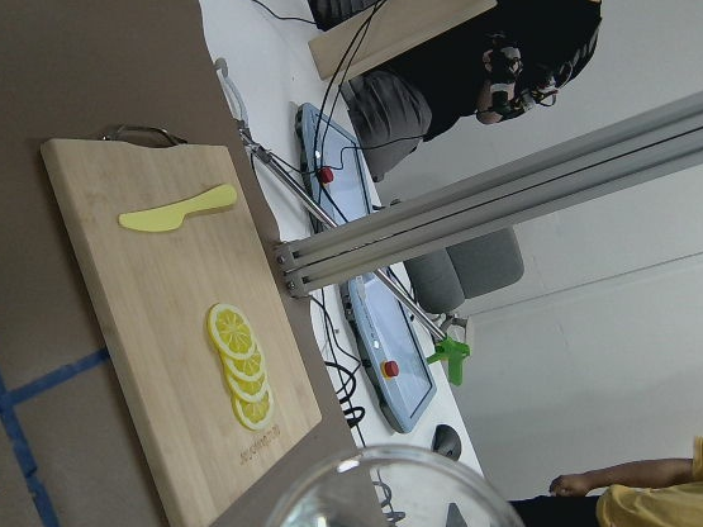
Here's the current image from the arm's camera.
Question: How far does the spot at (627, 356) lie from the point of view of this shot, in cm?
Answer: 245 cm.

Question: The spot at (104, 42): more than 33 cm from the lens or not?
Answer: Yes.

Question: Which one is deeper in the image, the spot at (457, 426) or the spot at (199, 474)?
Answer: The spot at (457, 426).

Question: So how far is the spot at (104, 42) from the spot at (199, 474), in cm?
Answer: 41 cm.

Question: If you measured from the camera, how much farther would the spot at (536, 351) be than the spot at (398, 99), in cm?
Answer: 104 cm.

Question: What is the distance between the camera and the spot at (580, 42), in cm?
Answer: 111 cm.

